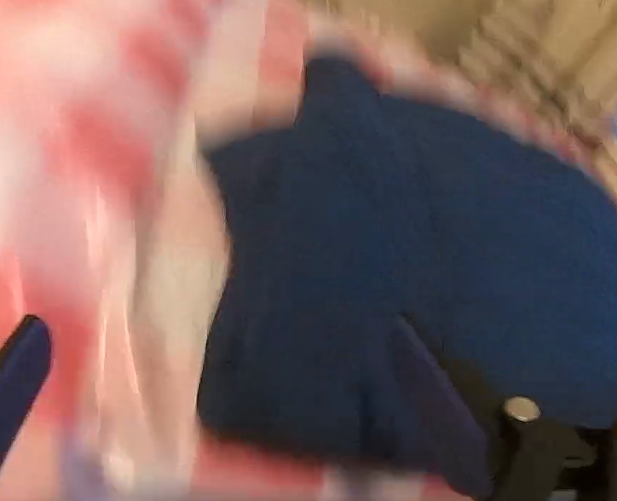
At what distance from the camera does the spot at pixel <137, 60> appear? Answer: 27.4 cm.
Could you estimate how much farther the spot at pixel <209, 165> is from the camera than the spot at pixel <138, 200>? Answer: by 4.6 cm
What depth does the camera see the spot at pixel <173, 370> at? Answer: About 17.8 cm.
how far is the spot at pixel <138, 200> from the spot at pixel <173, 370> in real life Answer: Straight line: 9.4 cm.
